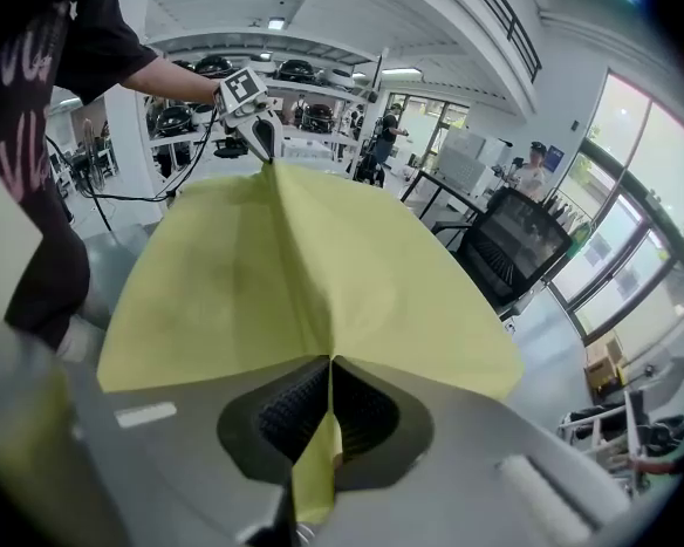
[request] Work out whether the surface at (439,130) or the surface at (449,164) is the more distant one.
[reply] The surface at (439,130).
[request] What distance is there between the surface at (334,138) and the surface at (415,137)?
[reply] 14.8 feet.
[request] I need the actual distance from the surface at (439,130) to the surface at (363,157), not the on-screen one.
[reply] 12.3 feet.
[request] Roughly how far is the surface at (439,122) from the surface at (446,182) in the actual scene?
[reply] 14.2 feet.
